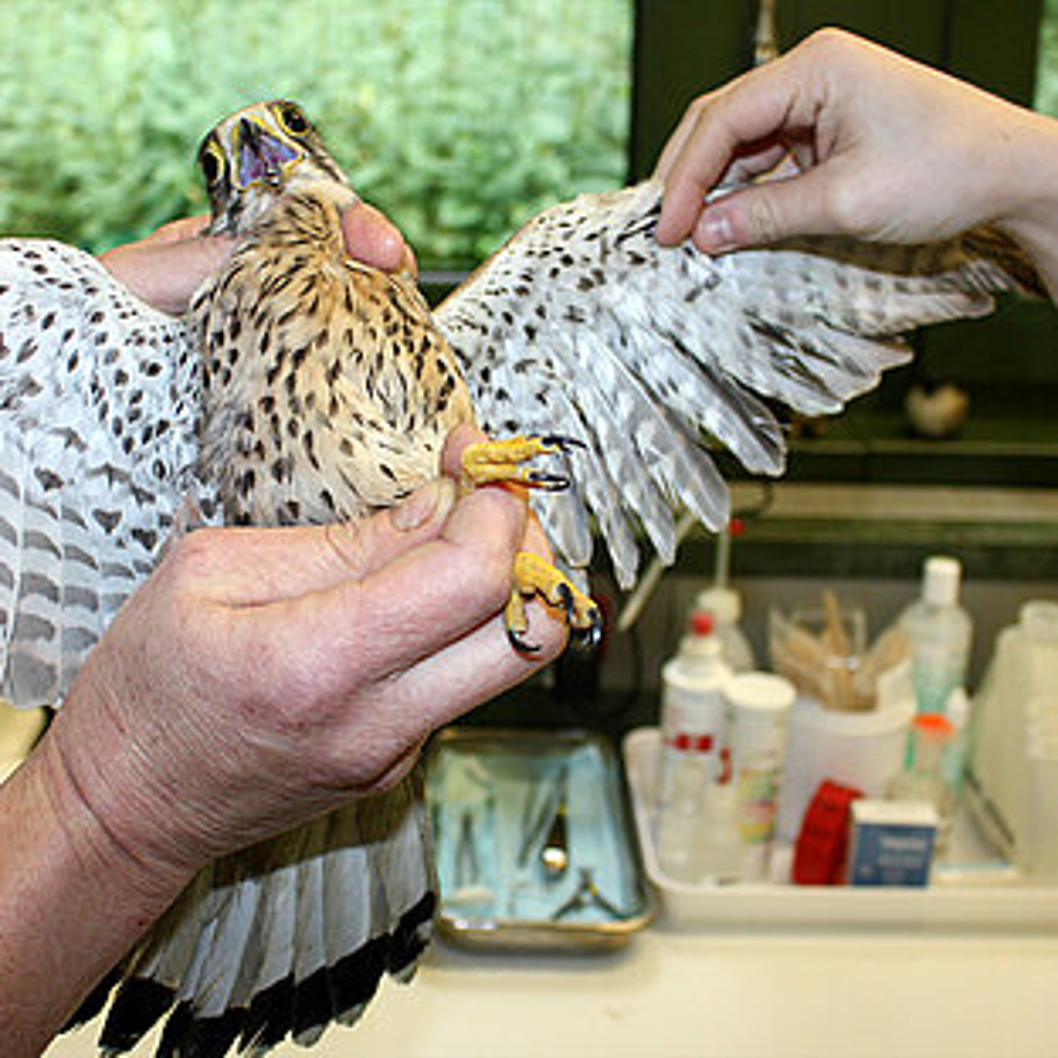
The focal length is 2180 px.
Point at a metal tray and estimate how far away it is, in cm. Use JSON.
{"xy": [534, 842], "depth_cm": 137.3}
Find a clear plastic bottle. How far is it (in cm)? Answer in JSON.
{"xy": [690, 740], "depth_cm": 134.3}
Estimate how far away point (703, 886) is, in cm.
129.9
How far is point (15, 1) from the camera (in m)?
1.570
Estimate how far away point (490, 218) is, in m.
1.572
